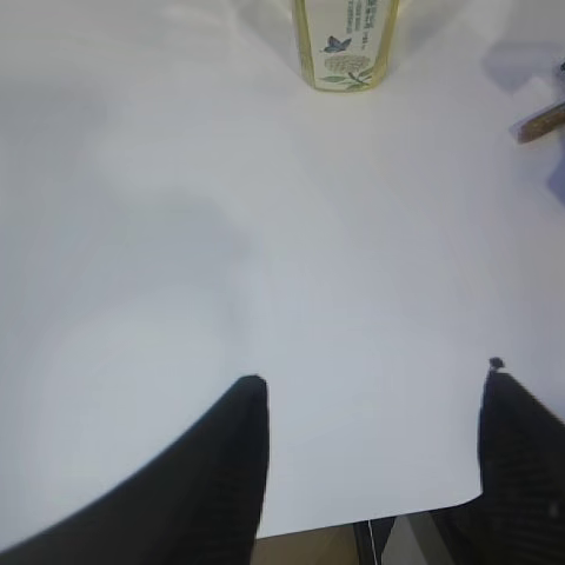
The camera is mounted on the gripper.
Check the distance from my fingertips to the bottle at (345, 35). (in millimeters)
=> That's about 262 millimeters.
